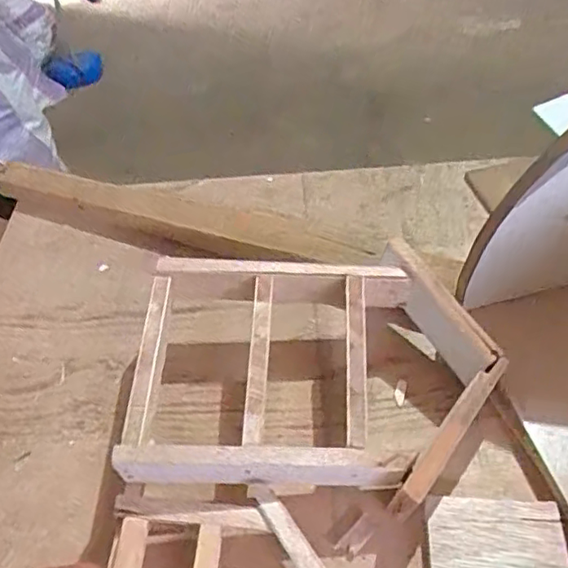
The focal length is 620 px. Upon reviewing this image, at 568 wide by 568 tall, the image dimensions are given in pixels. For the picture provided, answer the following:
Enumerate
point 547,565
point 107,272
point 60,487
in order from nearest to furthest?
1. point 547,565
2. point 60,487
3. point 107,272

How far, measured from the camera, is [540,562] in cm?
50.7

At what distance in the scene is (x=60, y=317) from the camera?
2.474ft

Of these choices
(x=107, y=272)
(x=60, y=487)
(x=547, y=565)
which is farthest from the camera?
(x=107, y=272)

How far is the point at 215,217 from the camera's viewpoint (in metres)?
0.760

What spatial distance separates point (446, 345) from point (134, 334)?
35.2cm

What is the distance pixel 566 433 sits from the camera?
0.571 m

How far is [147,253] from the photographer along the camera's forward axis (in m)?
0.799

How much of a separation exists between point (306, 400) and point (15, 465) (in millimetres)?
299

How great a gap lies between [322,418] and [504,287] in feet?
0.831

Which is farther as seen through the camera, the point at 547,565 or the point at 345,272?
the point at 345,272

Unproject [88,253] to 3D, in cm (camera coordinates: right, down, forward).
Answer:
(-26.2, -4.2, 82.4)

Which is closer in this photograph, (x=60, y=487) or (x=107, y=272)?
(x=60, y=487)

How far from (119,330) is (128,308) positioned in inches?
1.26

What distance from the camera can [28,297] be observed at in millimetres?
776

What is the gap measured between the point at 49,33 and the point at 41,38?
0.039 m

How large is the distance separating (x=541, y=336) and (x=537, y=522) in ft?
0.863

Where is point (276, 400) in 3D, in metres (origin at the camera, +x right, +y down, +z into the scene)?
(-0.008, 0.122, 0.648)

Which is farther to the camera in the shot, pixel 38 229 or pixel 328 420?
pixel 38 229

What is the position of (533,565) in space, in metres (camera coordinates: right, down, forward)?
(0.204, 0.231, 0.506)

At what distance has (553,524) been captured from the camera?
52.3 cm

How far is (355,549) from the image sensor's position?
0.531m

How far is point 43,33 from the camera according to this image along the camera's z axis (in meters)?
2.566
